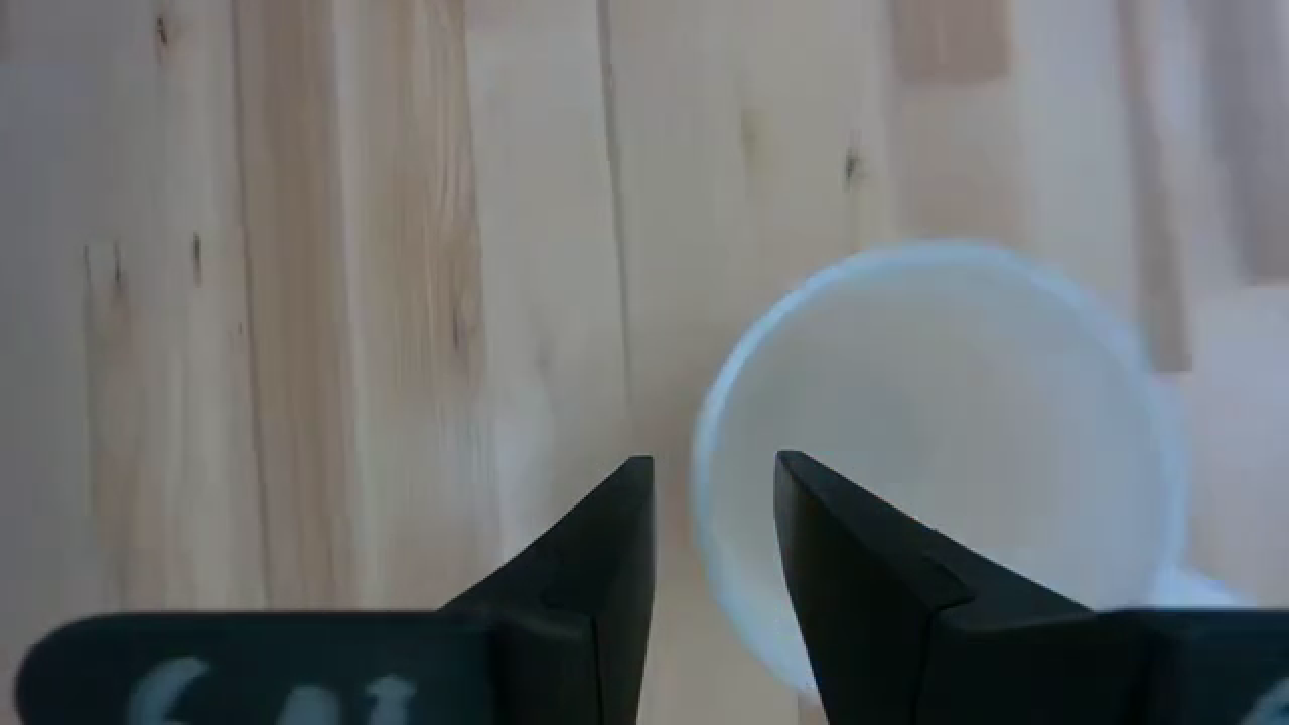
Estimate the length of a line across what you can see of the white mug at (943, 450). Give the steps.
Actual size ≈ 15.3 cm
Opposite edges: (692, 502), (1172, 403)
Size in pixels = sqrt((1172 - 692)^2 + (502 - 403)^2) = 490 px
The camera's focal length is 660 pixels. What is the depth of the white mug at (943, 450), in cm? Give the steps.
Distance = focal length * actual size / size in pixels = 660 * 15.3 / 490 = 20.6 cm
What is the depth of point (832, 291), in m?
0.206
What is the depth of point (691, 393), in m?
0.203
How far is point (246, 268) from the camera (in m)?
0.208
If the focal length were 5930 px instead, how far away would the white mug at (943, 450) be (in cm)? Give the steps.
Distance = focal length * actual size / size in pixels = 5930 * 15.3 / 490 = 185.2 cm
